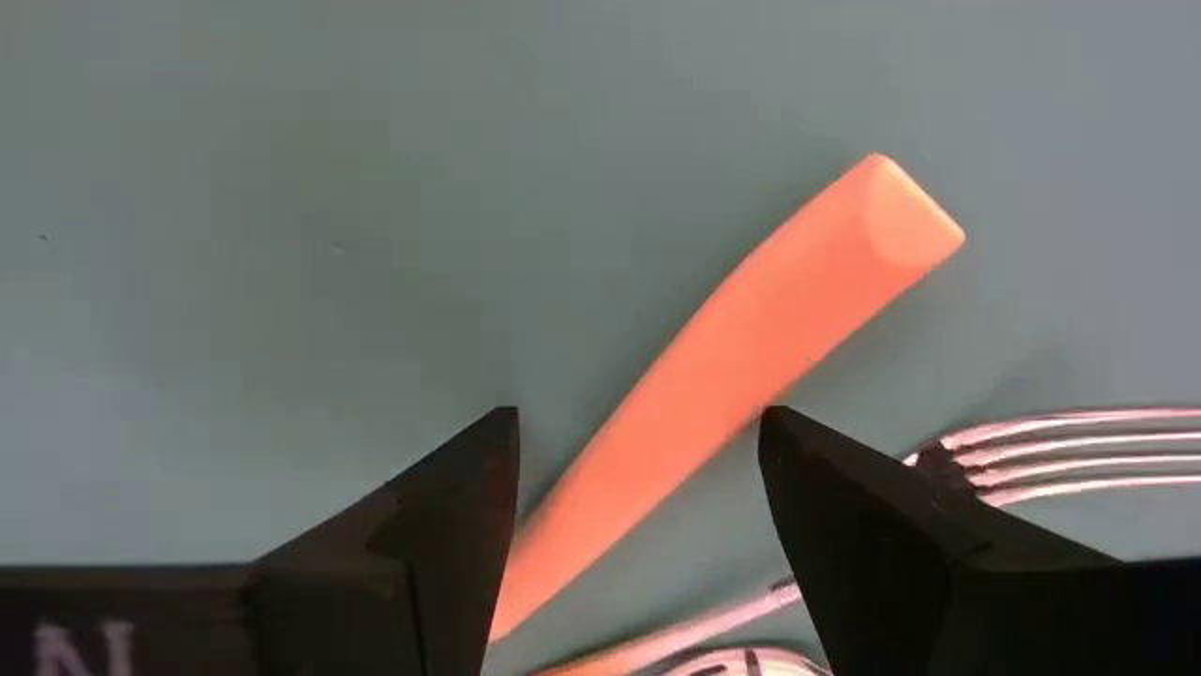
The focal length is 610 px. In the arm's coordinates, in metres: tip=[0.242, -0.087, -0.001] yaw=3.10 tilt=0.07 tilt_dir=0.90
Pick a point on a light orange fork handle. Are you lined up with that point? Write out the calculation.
Light orange fork handle: at (723, 408)
Spot straight below the gripper: (655, 432)
Error right in the picture: about 0.012 m
Error up in the picture: about 0.004 m
Picture right, in the arm's axes = (cos(yaw), sin(yaw)) = (cos(3.10), sin(3.10)) = (-0.999, 0.042)
Picture up, in the arm's axes = (-sin(yaw), cos(yaw)) = (-0.042, -0.999)
Move = error right * picture right + error up * picture up = 0.012 * (-0.999, 0.042) + 0.004 * (-0.042, -0.999) = (-0.012, -0.003) m
New position = tip + move = (0.242, -0.087) + (-0.012, -0.003) = (0.230, -0.090) m
Length of the move = sqrt((-0.012)^2 + (-0.003)^2) = 0.012 m
Lined up (within 0.02 m)? 0.012 < 0.02, so yes
